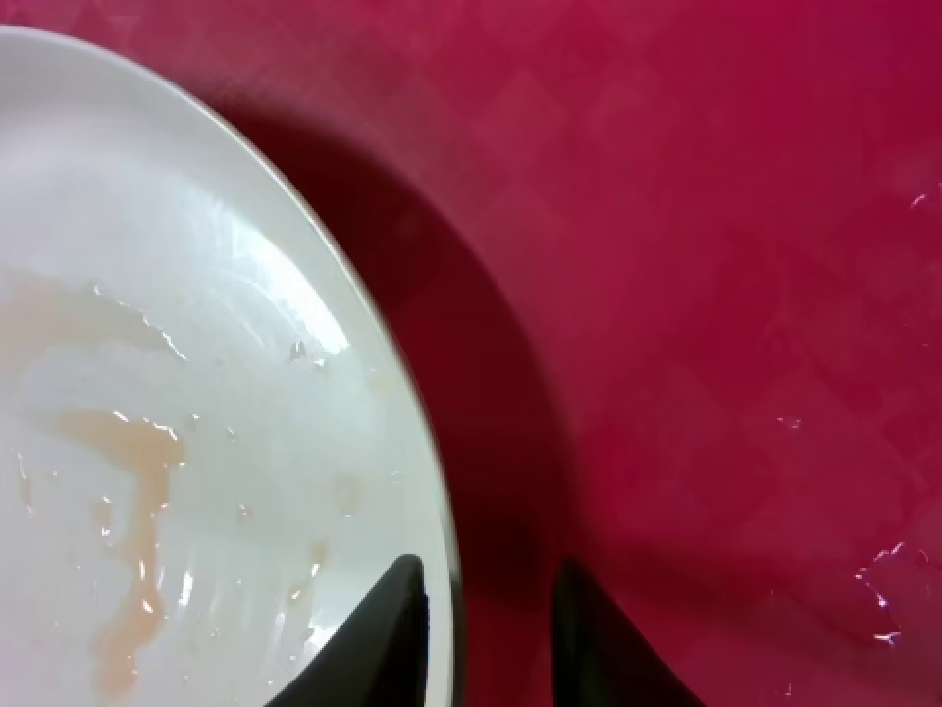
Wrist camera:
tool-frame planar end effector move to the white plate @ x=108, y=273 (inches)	left by 3.0, up by 1.3
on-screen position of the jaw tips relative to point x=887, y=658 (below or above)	above
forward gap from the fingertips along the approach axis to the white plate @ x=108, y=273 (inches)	2.0
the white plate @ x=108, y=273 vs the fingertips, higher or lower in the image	higher
